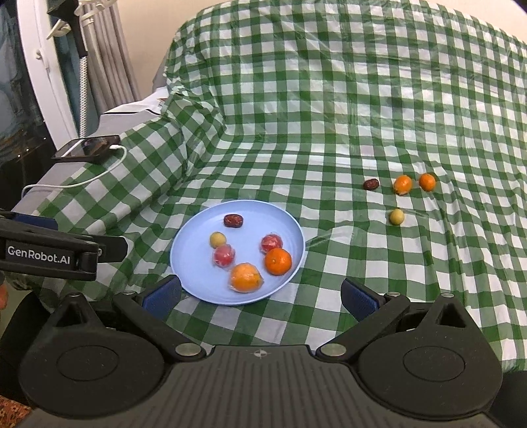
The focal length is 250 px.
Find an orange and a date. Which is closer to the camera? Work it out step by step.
Orange: pixel (279, 262), depth ≈ 31.6 cm
Date: pixel (231, 220), depth ≈ 39.9 cm
Depths: 31.6 < 39.9
Answer: orange
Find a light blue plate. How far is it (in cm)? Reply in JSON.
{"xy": [204, 280], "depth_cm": 33.3}
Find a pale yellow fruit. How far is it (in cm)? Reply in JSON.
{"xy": [216, 239], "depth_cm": 36.6}
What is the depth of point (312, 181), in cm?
48.0
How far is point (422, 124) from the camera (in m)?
0.490
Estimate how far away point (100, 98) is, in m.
0.708
